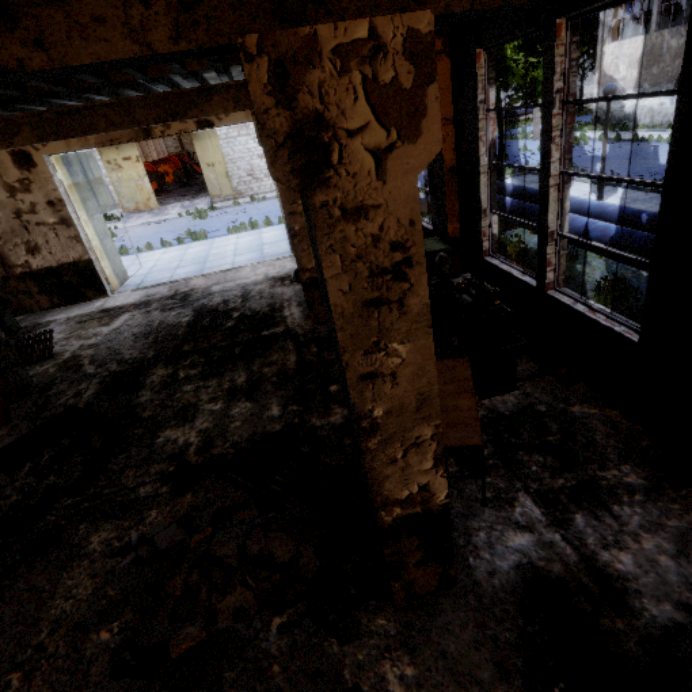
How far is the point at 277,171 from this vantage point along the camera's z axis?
2.00 metres

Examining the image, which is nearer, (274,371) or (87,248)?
(274,371)

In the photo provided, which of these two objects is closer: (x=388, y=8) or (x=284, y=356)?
(x=388, y=8)

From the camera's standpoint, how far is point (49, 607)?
4.30 metres

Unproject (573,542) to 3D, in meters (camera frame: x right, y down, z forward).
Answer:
(2.05, 1.76, 3.73)

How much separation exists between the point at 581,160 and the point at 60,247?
2275 cm

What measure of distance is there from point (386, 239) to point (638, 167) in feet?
68.8

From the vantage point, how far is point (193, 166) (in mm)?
52428

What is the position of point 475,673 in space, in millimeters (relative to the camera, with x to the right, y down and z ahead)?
(939, 2353, 3028)

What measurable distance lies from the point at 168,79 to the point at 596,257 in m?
9.48

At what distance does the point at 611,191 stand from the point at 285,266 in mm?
11762

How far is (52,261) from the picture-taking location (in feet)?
42.1

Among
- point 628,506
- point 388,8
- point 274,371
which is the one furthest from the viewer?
point 274,371

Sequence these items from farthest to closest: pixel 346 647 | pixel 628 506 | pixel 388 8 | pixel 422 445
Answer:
1. pixel 628 506
2. pixel 346 647
3. pixel 422 445
4. pixel 388 8

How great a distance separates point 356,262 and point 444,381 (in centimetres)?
299

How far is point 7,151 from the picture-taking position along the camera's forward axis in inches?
457

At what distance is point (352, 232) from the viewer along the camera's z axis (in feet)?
7.13

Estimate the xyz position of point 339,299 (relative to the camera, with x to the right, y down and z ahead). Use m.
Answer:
(-0.02, -0.25, 2.31)

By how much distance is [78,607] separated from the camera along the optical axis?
423 cm

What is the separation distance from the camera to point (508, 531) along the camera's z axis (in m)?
3.96

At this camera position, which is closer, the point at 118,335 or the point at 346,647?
the point at 346,647

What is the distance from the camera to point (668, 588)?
322cm

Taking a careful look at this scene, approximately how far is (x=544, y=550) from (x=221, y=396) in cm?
517
